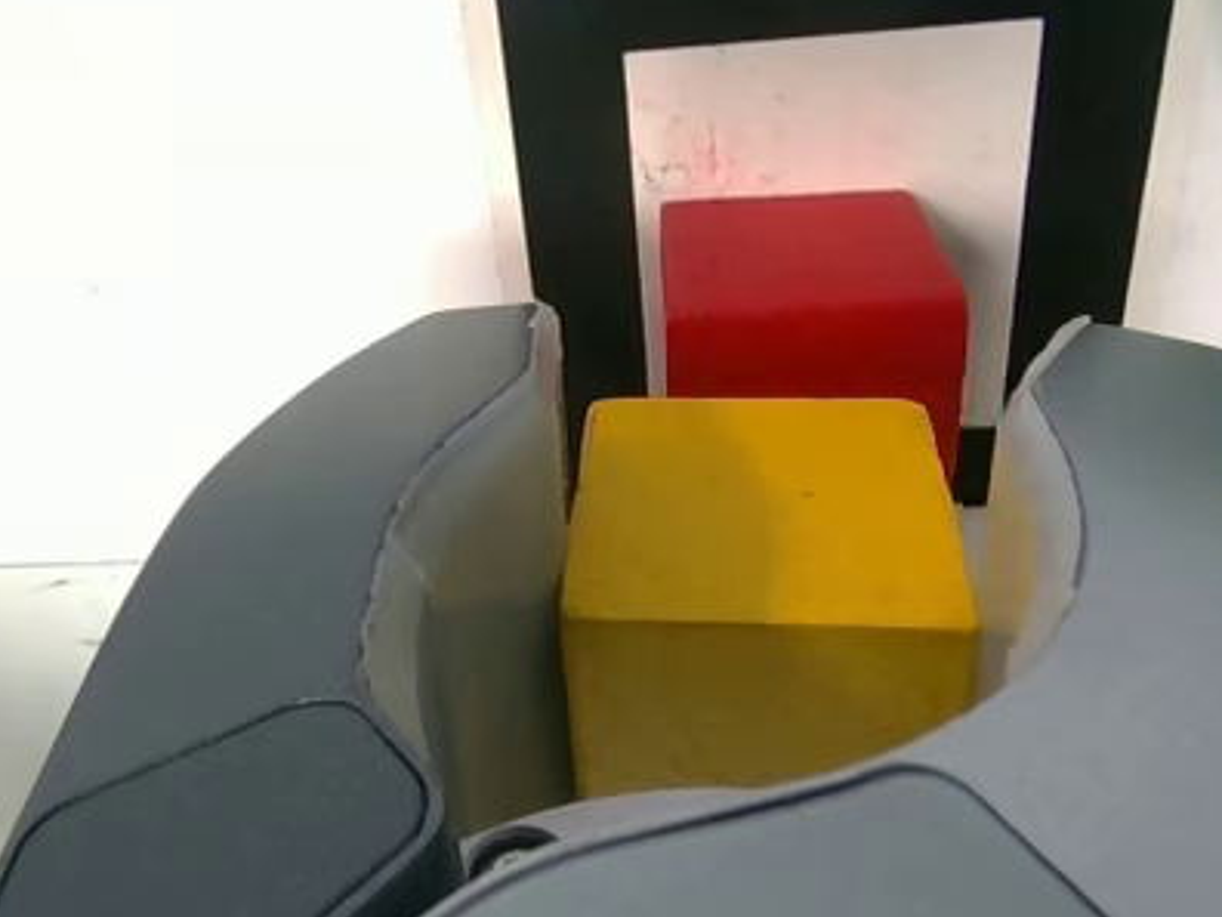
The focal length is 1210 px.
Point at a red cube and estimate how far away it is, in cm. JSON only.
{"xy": [797, 294], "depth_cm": 15.8}
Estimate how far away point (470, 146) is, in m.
0.189
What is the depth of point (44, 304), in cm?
20.9
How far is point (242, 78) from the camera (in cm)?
18.5
